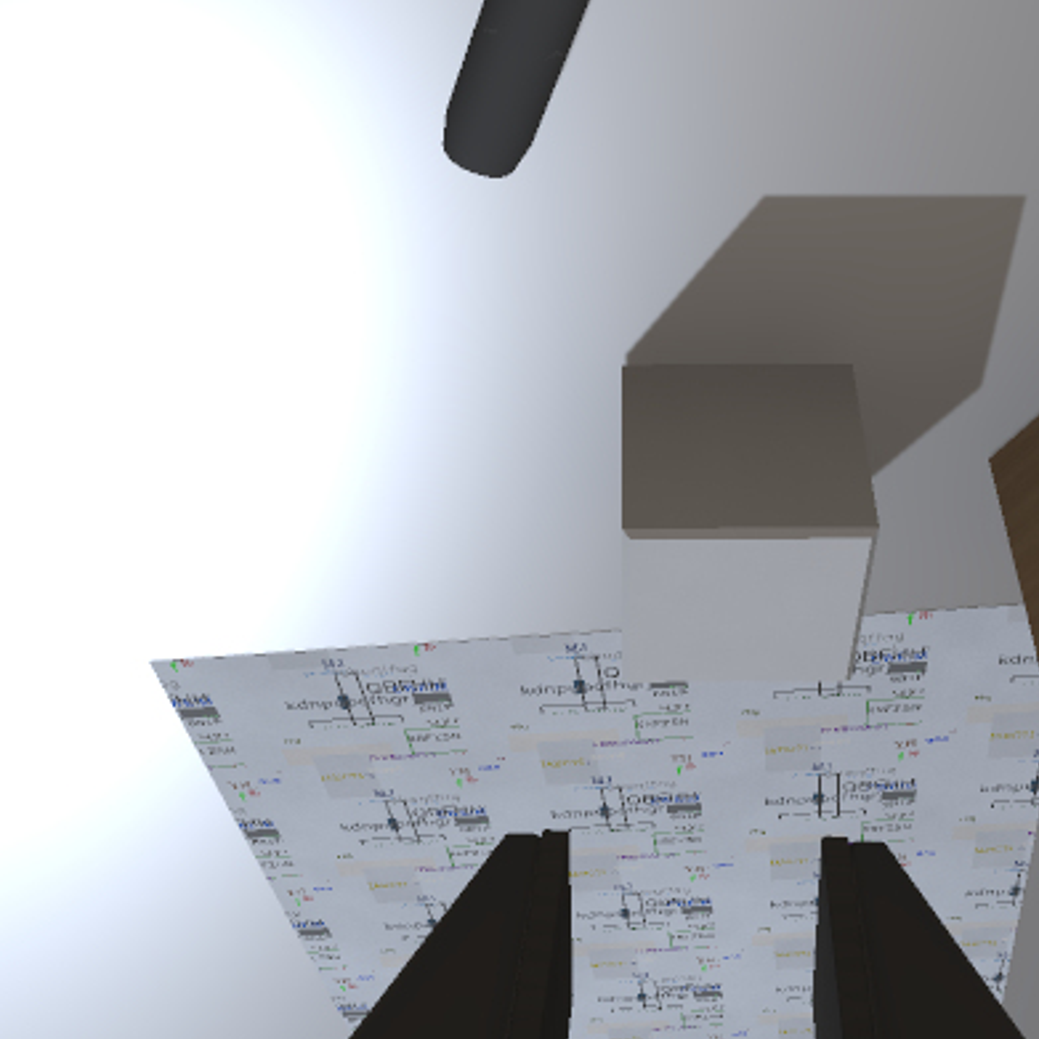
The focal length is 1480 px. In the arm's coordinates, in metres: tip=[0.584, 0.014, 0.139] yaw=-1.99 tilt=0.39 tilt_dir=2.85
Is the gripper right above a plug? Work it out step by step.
Plug: pixel (535, 1)
Going straight down, the gripper lands at: (658, 18)
Error right in the picture ≈ -0.017 m
Error up in the picture ≈ 0.010 m
Picture right, in the arm's axes = (cos(yaw), sin(yaw)) = (cos(-1.99), sin(-1.99)) = (-0.407, -0.913)
Picture up, in the arm's axes = (-sin(yaw), cos(yaw)) = (0.913, -0.407)
Move = error right * picture right + error up * picture up = -0.017 * (-0.407, -0.913) + 0.010 * (0.913, -0.407) = (0.016, 0.011) m
Target = tip + move = (0.584, 0.014) + (0.016, 0.011) = (0.600, 0.025) m
Length of the move = sqrt(0.016^2 + 0.011^2) = 0.019 m
Lined up (within 0.02 m)? 0.019 < 0.02, so yes
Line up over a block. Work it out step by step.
Block: pixel (742, 522)
Going straight down, the gripper lands at: (658, 18)
Error right in the picture ≈ 0.014 m
Error up in the picture ≈ -0.070 m
Picture right, in the arm's axes = (cos(yaw), sin(yaw)) = (cos(-1.99), sin(-1.99)) = (-0.407, -0.913)
Picture up, in the arm's axes = (-sin(yaw), cos(yaw)) = (0.913, -0.407)
Move = error right * picture right + error up * picture up = 0.014 * (-0.407, -0.913) + (-0.070) * (0.913, -0.407) = (-0.070, 0.016) m
Target = tip + move = (0.584, 0.014) + (-0.070, 0.016) = (0.514, 0.030) m
Length of the move = sqrt((-0.070)^2 + 0.016^2) = 0.072 m
Lined up already (within 0.02 m)? 0.072 >= 0.02, so no
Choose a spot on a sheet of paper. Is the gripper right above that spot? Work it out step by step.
Sheet of paper: pixel (644, 809)
Going straight down, the gripper lands at: (658, 18)
Error right in the picture ≈ -0.005 m
Error up in the picture ≈ -0.228 m
Picture right, in the arm's axes = (cos(yaw), sin(yaw)) = (cos(-1.99), sin(-1.99)) = (-0.407, -0.913)
Picture up, in the arm's axes = (-sin(yaw), cos(yaw)) = (0.913, -0.407)
Move = error right * picture right + error up * picture up = -0.005 * (-0.407, -0.913) + (-0.228) * (0.913, -0.407) = (-0.206, 0.097) m
Target = tip + move = (0.584, 0.014) + (-0.206, 0.097) = (0.378, 0.111) m
Length of the move = sqrt((-0.206)^2 + 0.097^2) = 0.228 m
Lined up (within 0.02 m)? 0.228 >= 0.02, so no
